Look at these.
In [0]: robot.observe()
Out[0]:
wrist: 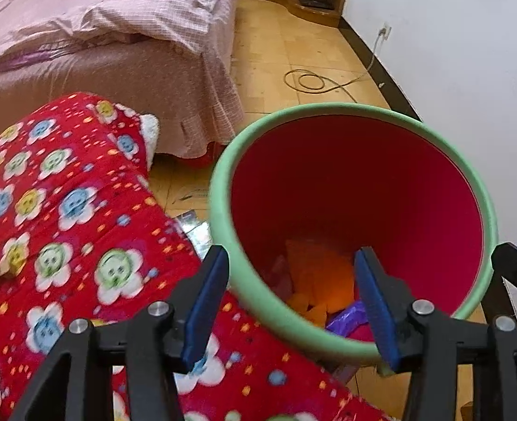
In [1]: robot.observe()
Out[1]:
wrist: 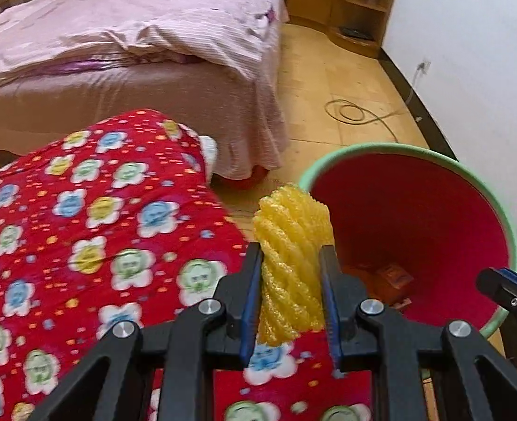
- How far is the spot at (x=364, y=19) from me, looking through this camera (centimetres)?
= 200
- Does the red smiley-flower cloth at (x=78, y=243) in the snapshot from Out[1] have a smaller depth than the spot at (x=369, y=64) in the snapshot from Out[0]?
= yes
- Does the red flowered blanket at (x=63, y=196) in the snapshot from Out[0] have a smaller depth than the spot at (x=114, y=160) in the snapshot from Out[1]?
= yes
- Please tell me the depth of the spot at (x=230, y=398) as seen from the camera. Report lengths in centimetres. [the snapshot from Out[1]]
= 16
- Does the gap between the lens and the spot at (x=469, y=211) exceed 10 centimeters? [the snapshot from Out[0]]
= yes
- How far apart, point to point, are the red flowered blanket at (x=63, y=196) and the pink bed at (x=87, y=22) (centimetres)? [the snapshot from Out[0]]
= 65
